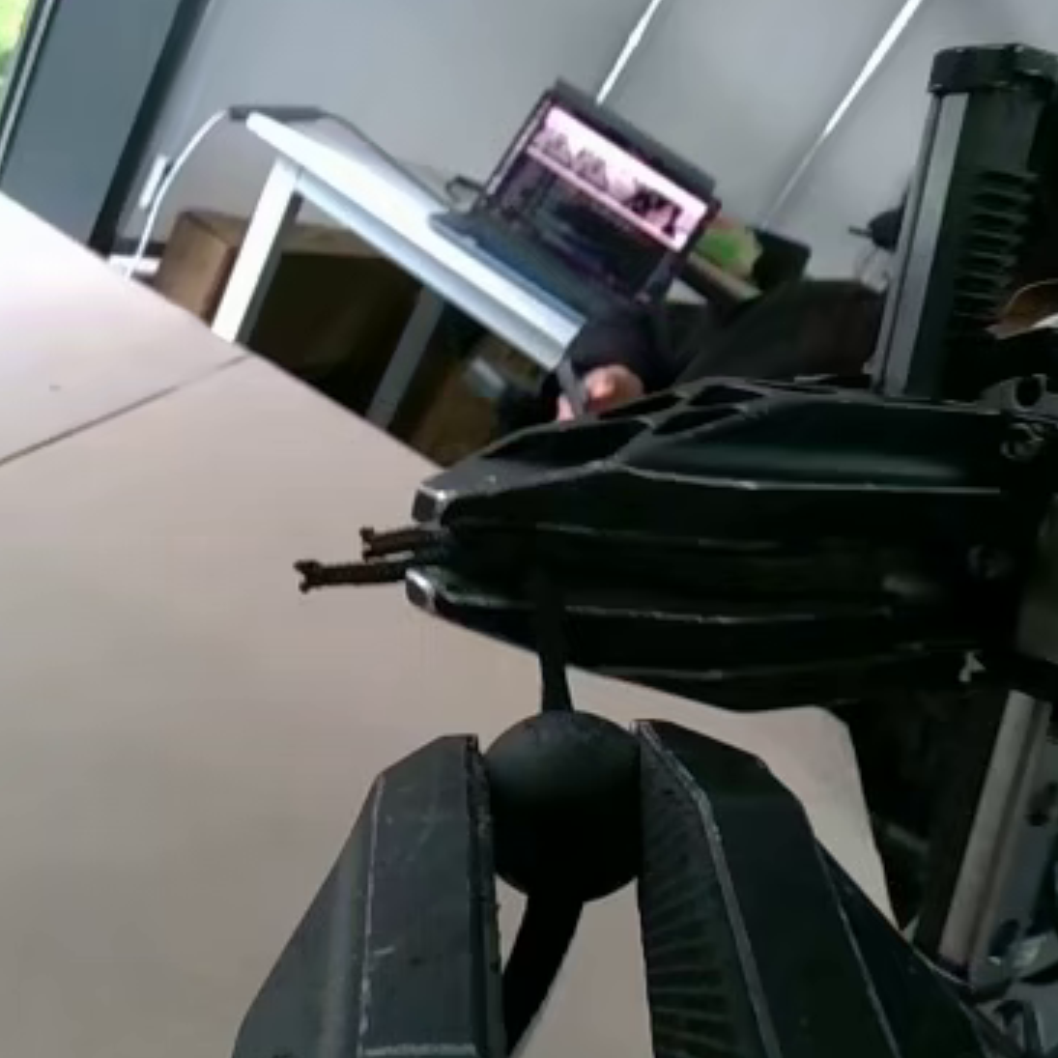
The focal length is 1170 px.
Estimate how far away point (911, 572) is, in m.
0.139
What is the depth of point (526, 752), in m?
0.100
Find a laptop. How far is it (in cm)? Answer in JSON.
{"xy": [595, 213], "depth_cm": 158.0}
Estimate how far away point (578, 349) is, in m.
1.055
